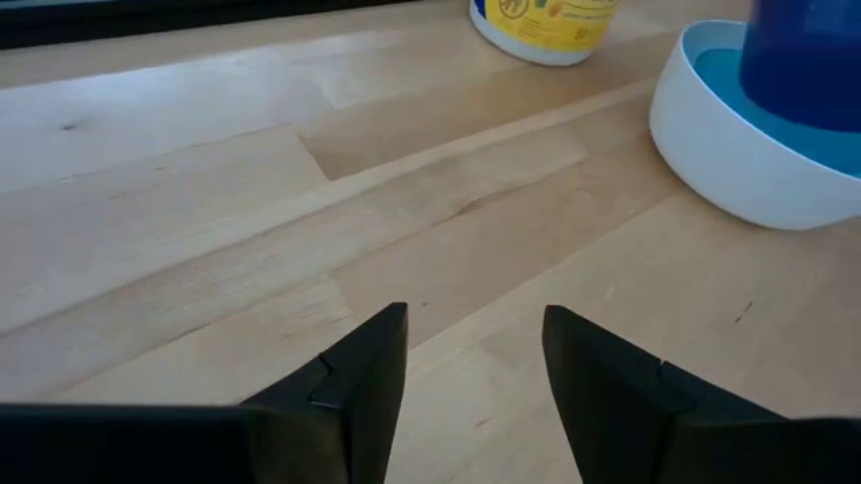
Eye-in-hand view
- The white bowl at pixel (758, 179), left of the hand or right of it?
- right
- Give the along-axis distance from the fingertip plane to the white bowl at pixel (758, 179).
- approximately 13.3 centimetres
